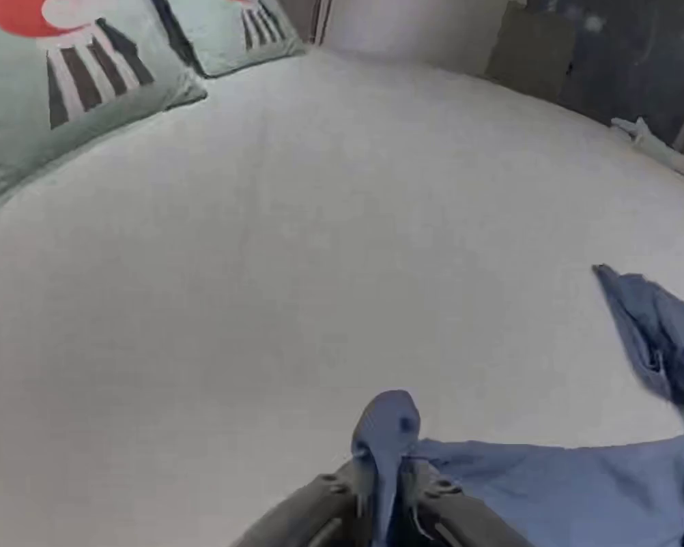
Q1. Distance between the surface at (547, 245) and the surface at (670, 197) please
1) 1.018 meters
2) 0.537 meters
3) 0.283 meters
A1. 2)

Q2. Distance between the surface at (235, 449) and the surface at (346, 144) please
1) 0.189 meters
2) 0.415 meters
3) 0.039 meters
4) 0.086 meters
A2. 2)

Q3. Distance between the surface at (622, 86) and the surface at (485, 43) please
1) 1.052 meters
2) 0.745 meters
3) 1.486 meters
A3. 1)

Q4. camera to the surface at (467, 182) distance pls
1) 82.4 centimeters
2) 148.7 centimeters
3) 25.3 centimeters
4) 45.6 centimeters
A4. 4)

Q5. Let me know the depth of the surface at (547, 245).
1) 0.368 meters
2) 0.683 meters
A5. 1)

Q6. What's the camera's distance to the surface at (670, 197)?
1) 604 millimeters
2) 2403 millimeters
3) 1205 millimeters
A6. 1)

